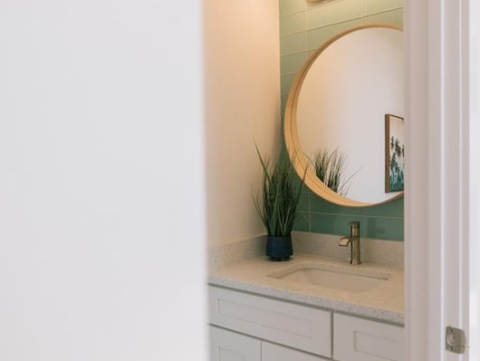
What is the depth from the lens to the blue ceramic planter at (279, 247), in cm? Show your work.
Opposite edges: (279, 235), (279, 261)
True size across the view ≈ 12.2 cm
Size in the image = 261 − 235 = 26 px
Focal length ≈ 450 px
Distance from the camera = focal length × true size / size in the image = 450 × 12.2 / 26 = 211.2 cm
